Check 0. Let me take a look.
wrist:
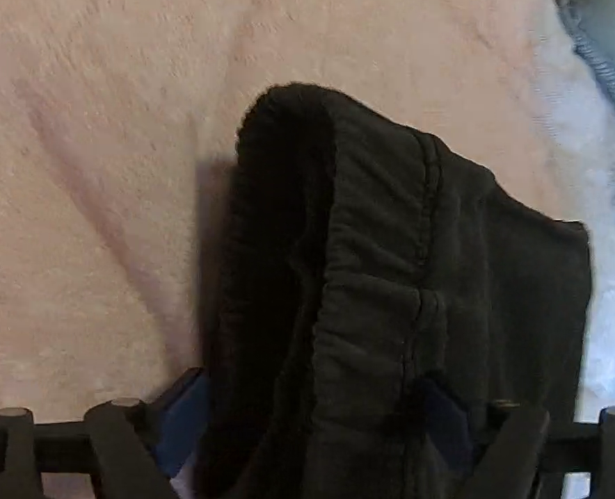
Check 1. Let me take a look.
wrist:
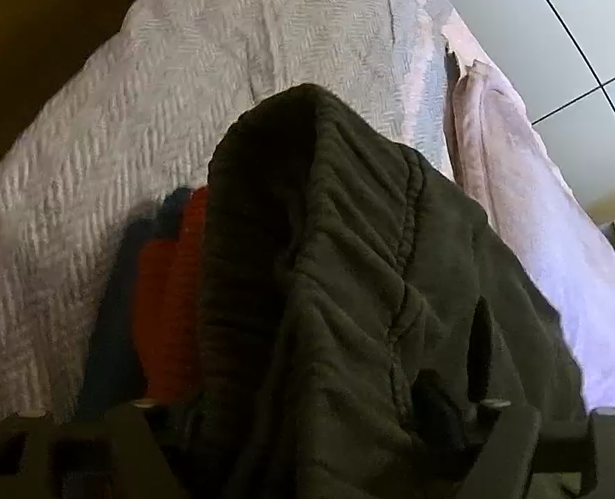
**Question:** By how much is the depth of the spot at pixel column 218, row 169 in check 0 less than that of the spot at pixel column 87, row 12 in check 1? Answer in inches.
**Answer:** 33.6 in

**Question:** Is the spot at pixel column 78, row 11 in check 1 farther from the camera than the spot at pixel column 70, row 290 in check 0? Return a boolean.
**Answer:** True

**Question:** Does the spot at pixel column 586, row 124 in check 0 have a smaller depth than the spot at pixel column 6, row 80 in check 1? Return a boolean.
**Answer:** True

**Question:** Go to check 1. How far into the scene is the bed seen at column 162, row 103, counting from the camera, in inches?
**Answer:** 12.6 in

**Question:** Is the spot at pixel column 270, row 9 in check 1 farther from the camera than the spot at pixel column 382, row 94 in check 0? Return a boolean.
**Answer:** True

